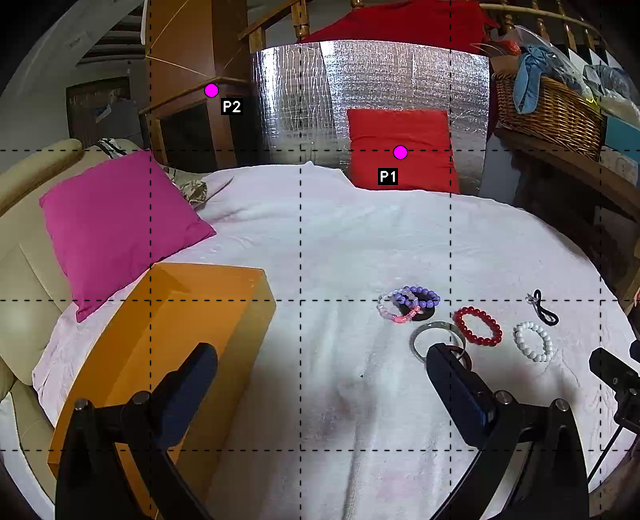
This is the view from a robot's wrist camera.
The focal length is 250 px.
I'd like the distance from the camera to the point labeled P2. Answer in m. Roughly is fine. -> 0.70 meters
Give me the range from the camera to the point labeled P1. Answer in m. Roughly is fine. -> 0.79 meters
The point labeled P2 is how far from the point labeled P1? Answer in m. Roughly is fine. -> 0.75 meters
